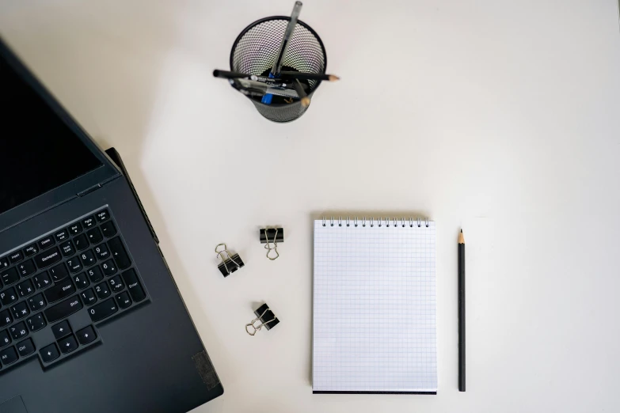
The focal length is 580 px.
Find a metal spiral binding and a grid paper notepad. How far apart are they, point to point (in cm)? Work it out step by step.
Metal spiral binding: at (378, 221), depth ~ 69.7 cm
Grid paper notepad: at (374, 307), depth ~ 69.7 cm
Gap across the image ~ 10.2 cm
Depth gap = 69.7 - 69.7 = 0.0 cm
Distance = sqrt(gap across the image**2 + depth gap**2) = sqrt(10.2**2 + 0.0**2) = 10.2 cm
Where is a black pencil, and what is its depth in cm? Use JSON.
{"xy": [460, 312], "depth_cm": 69.8}
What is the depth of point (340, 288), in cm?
69.6
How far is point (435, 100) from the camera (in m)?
0.71
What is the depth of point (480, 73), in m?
0.72
